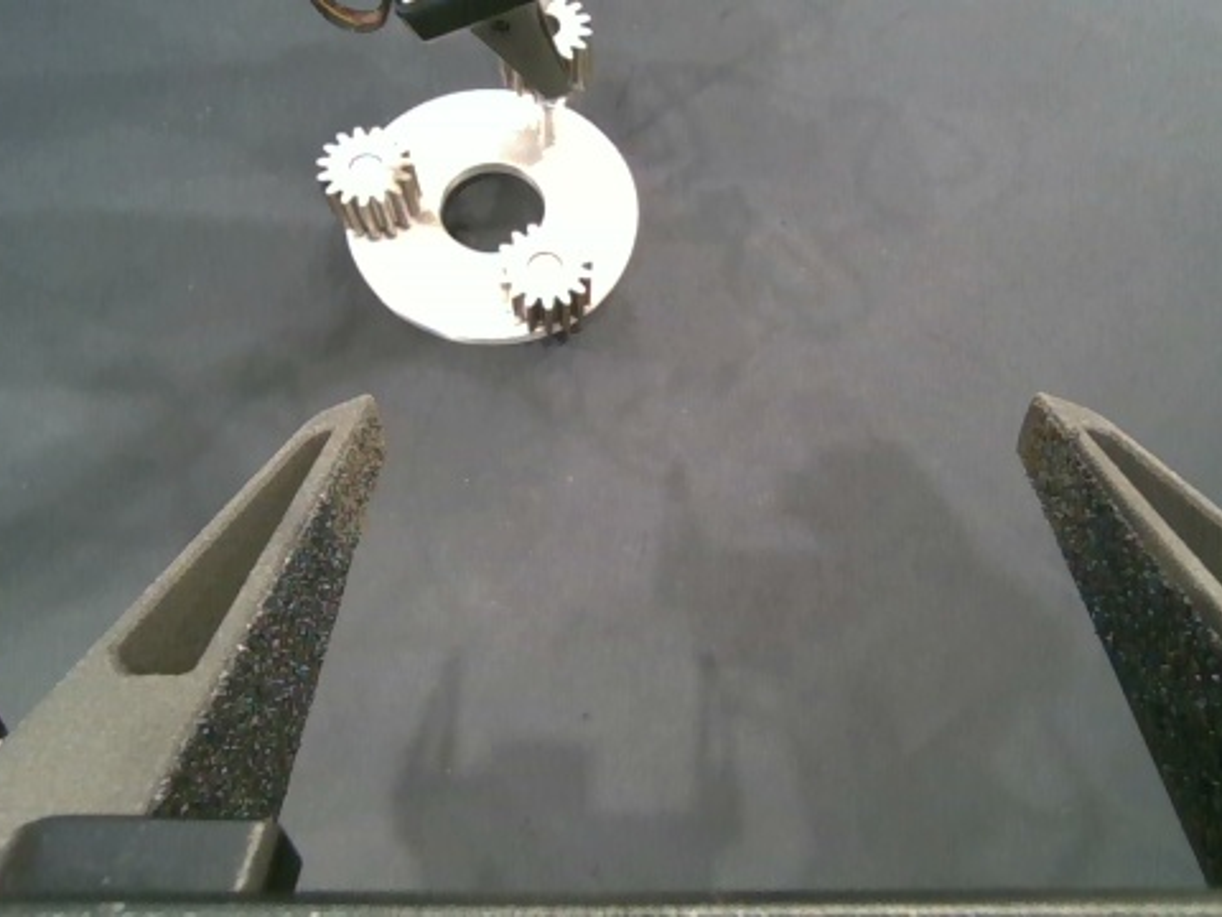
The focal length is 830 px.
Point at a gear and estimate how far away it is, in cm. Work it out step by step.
Location: (367, 169)
Edges: (351, 136), (393, 235)
Apparent size = sqrt((393 - 351)**2 + (235 - 136)**2) = 108 px
Actual size ~ 4.6 cm
Depth = focal length * actual size / apparent size = 830 * 4.6 / 108 = 35.4 cm
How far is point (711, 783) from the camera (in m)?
0.330
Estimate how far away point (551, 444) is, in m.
0.368
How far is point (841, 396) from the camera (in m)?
0.384
